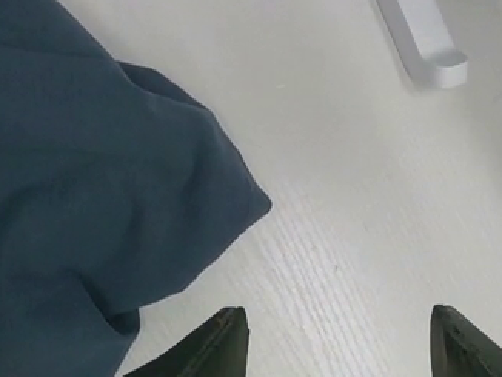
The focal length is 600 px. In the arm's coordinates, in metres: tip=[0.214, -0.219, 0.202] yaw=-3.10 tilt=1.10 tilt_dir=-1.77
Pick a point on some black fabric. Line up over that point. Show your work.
Black fabric: at (33, 188)
Spot straight below the gripper: (190, 338)
Error right in the image ~ -0.079 m
Error up in the image ~ 0.063 m
Image right, in the arm's axes = (cos(yaw), sin(yaw)) = (cos(-3.10), sin(-3.10)) = (-0.999, -0.042)
Image up, in the arm's axes = (-sin(yaw), cos(yaw)) = (0.042, -0.999)
Move = error right * image right + error up * image up = -0.079 * (-0.999, -0.042) + 0.063 * (0.042, -0.999) = (0.082, -0.060) m
Goal = tip + move = (0.214, -0.219) + (0.082, -0.060) = (0.296, -0.279) m
Length of the move = sqrt(0.082**2 + (-0.060)**2) = 0.102 m
Lined up before moving (within 0.02 m)? 0.102 >= 0.02, so no
